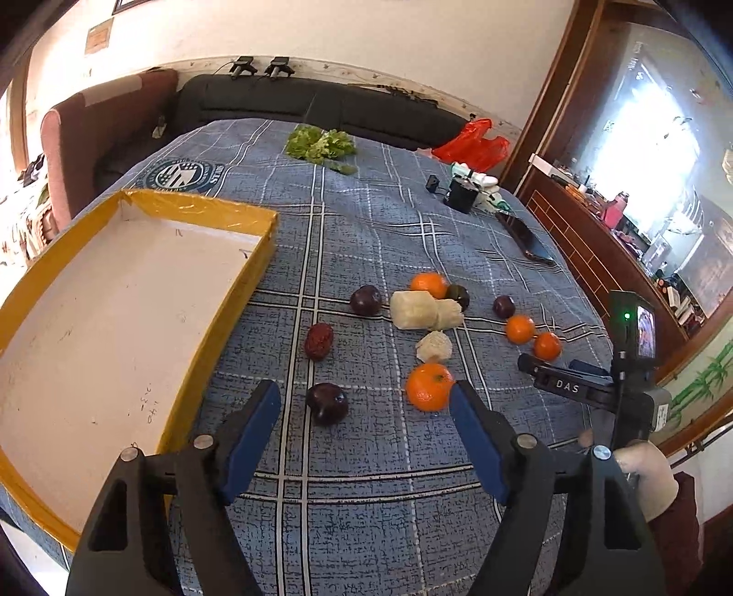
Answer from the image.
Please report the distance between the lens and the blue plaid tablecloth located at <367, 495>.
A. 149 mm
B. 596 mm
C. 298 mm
A

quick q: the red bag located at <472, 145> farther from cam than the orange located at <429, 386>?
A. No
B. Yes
B

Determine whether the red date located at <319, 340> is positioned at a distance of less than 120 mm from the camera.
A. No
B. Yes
A

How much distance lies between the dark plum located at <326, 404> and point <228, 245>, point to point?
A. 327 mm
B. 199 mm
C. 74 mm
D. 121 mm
B

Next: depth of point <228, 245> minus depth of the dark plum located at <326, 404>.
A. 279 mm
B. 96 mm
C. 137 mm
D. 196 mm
B

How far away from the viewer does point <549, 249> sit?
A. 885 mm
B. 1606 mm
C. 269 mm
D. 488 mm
D

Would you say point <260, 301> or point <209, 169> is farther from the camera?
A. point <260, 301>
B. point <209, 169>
B

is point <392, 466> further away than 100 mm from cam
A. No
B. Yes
B

